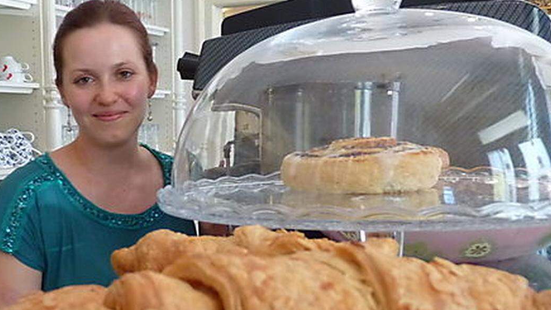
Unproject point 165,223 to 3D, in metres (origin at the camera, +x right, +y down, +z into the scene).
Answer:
(-0.21, 0.13, 1.26)

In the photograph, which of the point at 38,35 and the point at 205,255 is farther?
the point at 38,35

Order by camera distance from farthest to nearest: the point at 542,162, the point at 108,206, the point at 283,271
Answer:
the point at 108,206 > the point at 542,162 > the point at 283,271

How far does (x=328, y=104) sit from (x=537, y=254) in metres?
0.27

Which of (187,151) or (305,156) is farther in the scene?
(187,151)

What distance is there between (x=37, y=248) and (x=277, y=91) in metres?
0.69

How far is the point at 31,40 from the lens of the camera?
8.56 feet

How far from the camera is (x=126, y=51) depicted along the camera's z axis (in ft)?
4.21

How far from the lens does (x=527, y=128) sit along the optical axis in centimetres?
68

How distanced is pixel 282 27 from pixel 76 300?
685 millimetres

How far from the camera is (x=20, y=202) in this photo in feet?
4.03

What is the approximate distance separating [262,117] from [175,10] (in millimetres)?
2790

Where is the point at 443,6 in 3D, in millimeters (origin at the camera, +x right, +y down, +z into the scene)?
(227, -201, 916)

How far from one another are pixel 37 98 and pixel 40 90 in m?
0.03

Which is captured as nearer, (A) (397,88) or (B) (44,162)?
(A) (397,88)

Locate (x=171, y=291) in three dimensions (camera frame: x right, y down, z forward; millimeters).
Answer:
(-46, 60, 296)

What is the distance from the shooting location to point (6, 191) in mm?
1247

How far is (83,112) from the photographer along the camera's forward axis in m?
1.27

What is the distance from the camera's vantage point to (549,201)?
0.59m

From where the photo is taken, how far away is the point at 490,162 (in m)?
0.67

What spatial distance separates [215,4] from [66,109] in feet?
3.25

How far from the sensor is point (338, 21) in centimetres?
80

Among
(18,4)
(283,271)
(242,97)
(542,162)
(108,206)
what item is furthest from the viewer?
(18,4)
